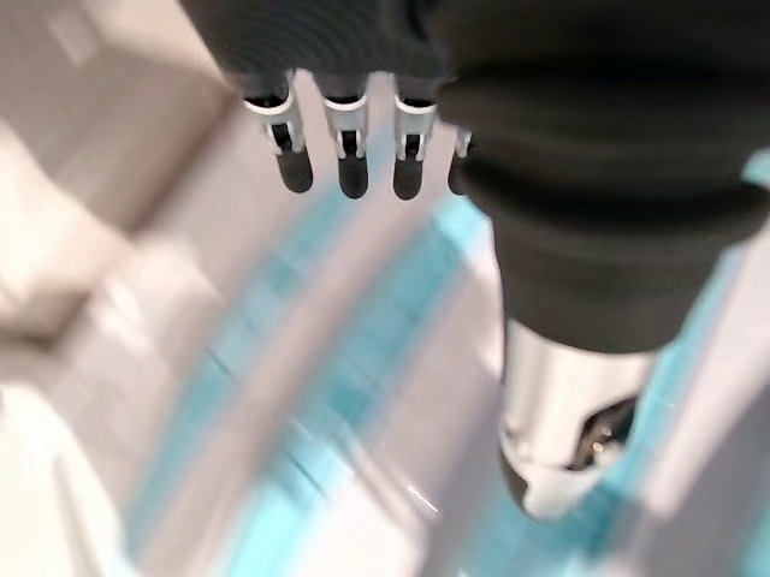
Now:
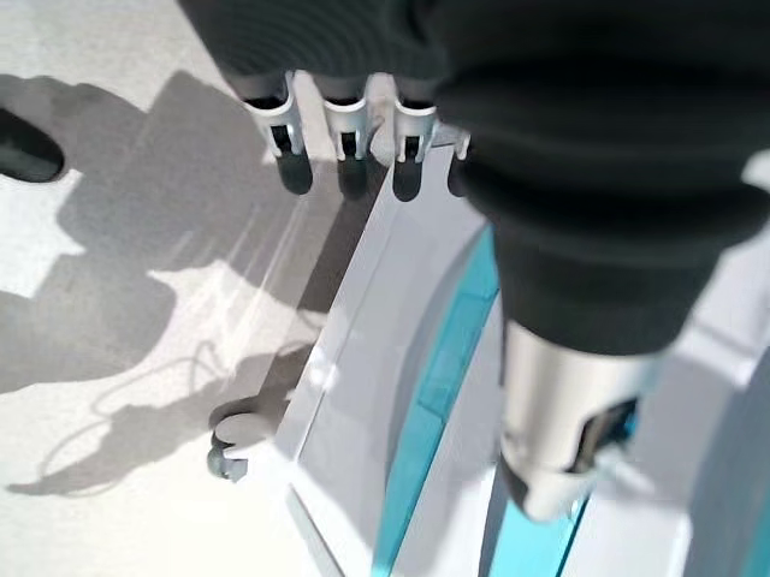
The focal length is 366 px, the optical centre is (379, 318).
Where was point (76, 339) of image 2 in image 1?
out of view
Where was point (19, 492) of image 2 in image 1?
out of view
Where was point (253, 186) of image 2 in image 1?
[70, 18]
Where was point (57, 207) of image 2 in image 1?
out of view
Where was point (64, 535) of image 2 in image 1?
out of view
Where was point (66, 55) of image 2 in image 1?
out of view
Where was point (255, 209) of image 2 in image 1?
[66, 49]
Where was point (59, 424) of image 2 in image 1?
out of view
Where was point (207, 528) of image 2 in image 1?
out of view
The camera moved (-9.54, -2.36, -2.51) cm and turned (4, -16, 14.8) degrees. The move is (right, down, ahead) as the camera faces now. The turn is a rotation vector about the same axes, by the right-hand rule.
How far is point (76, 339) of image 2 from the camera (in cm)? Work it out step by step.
Same point in image 1: out of view, so can't triangulate
Depth by eye ≈ 45.0 cm
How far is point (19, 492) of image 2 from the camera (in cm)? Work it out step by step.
Same point in image 1: out of view, so can't triangulate
Depth by eye ≈ 44.4 cm
